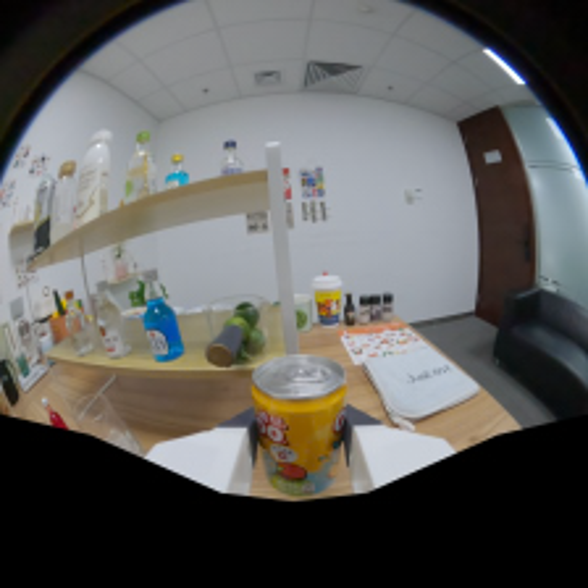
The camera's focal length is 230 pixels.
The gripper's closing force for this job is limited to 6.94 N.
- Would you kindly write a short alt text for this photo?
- Fisheye view of a gripper at a yellow can on a wooden table, with shelves of bottles to the left and a dark door in the background.
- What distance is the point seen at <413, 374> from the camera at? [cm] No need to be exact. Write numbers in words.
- thirty-seven centimetres
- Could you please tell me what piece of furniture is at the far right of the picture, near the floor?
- It looks like a black armchair or sofa.
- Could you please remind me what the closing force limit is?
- The closing force limit is 6.94 N.
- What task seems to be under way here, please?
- Picking up or placing a drink can
